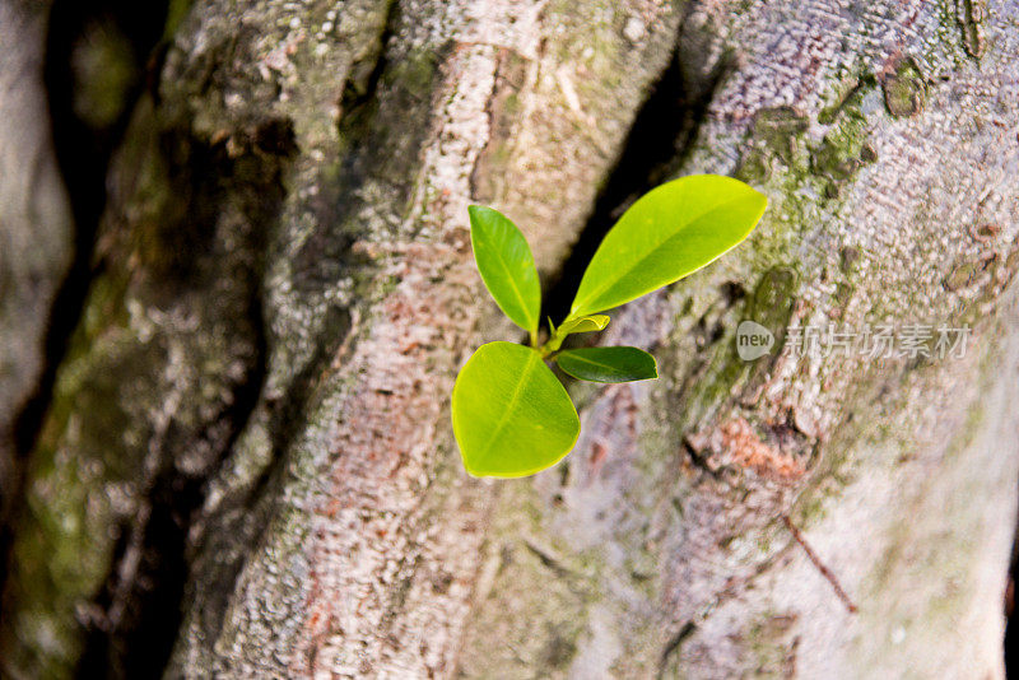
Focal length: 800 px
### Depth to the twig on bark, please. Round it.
Approx. 23 centimetres

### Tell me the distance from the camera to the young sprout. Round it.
Approx. 17 centimetres

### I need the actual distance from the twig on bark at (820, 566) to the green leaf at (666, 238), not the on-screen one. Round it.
Approx. 12 centimetres

